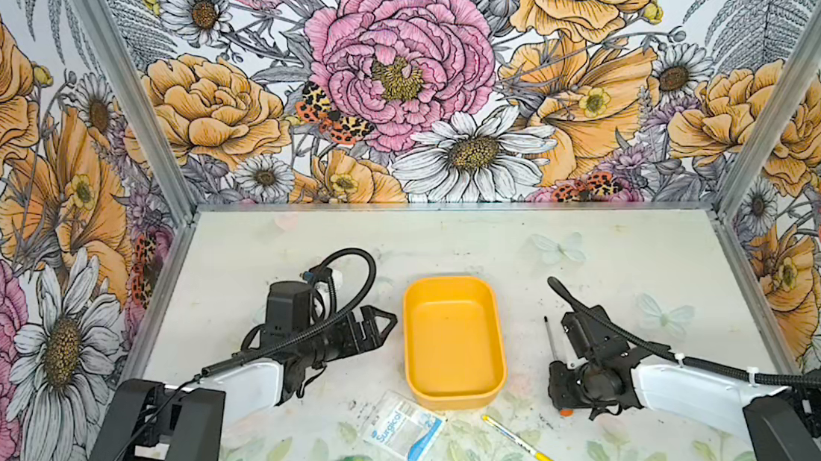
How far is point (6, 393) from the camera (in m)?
0.76
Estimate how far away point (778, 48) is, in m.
1.00
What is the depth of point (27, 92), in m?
0.79
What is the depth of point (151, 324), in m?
1.10
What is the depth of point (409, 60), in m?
1.01
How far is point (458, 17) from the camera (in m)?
0.96
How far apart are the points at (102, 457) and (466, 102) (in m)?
0.84
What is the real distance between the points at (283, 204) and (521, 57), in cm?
60.9
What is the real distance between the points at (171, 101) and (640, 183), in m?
0.98
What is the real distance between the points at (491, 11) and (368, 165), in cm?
40.5
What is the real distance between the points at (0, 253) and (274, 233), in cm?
51.9
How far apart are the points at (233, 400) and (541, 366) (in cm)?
57.5
